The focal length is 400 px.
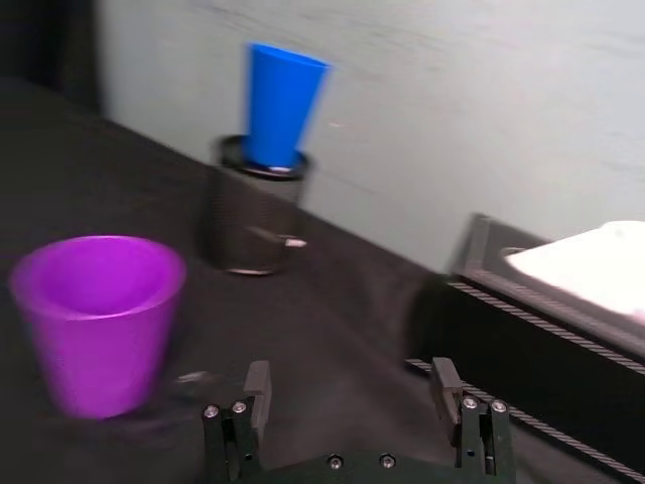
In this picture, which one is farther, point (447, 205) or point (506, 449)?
point (447, 205)

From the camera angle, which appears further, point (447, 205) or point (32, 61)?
point (32, 61)

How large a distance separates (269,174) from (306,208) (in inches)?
20.04

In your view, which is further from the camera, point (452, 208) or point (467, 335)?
point (452, 208)

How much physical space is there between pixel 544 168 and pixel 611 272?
37.3 centimetres

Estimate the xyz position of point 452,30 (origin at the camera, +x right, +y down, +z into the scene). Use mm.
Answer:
(191, -311, 577)

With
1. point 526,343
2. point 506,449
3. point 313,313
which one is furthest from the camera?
point 313,313

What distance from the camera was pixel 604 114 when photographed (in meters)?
0.532

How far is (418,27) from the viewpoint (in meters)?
0.596

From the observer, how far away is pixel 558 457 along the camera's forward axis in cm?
26.3

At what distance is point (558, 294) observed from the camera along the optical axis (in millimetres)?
259

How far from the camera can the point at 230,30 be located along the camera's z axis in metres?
0.742

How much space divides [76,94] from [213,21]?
0.372 m

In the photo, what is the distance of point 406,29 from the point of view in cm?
60.4

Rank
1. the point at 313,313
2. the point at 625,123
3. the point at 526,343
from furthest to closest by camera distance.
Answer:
the point at 625,123 → the point at 313,313 → the point at 526,343

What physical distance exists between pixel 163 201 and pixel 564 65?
54.5 centimetres

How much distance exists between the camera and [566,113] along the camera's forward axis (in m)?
0.550

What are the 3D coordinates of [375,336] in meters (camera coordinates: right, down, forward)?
(0.043, 0.075, 0.319)

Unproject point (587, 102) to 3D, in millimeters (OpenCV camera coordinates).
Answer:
(361, -191, 535)

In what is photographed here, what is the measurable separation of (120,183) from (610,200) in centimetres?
64.5

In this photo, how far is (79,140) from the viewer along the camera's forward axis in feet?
1.590

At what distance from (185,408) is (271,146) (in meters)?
0.191

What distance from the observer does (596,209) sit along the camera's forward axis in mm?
576
